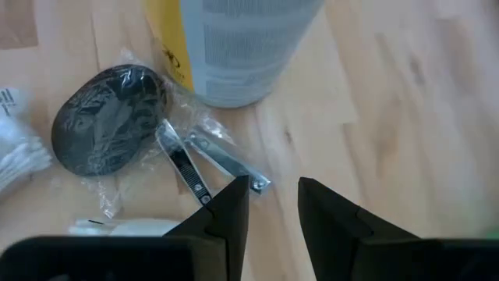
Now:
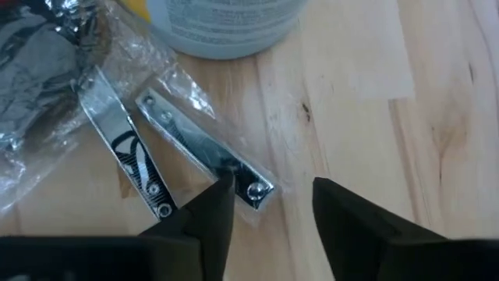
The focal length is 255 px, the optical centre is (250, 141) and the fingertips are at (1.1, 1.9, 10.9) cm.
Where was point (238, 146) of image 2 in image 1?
[247, 160]
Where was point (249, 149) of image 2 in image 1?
[254, 161]
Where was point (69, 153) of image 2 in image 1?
[152, 170]
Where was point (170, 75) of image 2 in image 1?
[204, 120]
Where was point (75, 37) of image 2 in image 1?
[154, 104]
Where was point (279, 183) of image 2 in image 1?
[273, 179]
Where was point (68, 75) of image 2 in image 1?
[150, 126]
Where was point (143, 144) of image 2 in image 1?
[193, 162]
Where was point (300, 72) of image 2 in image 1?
[282, 111]
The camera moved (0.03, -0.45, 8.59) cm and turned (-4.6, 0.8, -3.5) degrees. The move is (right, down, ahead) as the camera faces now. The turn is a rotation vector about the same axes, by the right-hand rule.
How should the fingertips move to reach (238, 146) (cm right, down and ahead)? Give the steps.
In image 1: (247, 160)
Lens distortion: small
Corrected for the turn = (247, 160) rotated by (4.6, -0.8, 3.5) degrees = (243, 139)
Shift in y = 139 - 146 = -7 px, too small to triangulate
Depth ≈ 13.4 cm
Right of the camera = (x - centre x) * depth / focal length = (238 - 250) * 13.4 / 255 = -0.6 cm
Down from the camera = (y - centre y) * depth / focal length = (146 - 141) * 13.4 / 255 = 0.3 cm
Offset = (right, down, depth) - fingertips = (-0.6, 0.3, 13.4) - (1.1, 1.9, 10.9) = (-1.7, -1.6, 2.5) cm
If I closed now, would that point be between the fingertips? no
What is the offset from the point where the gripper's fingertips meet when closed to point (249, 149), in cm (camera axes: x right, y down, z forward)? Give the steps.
In image 1: (254, 161)
Lens distortion: small
Corrected for the turn = (254, 161) rotated by (4.6, -0.8, 3.5) degrees = (250, 141)
Shift in y = 141 - 149 = -8 px, too small to triangulate
Depth ≈ 13.5 cm
Right of the camera = (x - centre x) * depth / focal length = (249 - 250) * 13.5 / 255 = -0.1 cm
Down from the camera = (y - centre y) * depth / focal length = (149 - 141) * 13.5 / 255 = 0.4 cm
Offset = (right, down, depth) - fingertips = (-0.1, 0.4, 13.5) - (1.1, 1.9, 10.9) = (-1.2, -1.5, 2.6) cm
If I closed now, would that point be between the fingertips? no
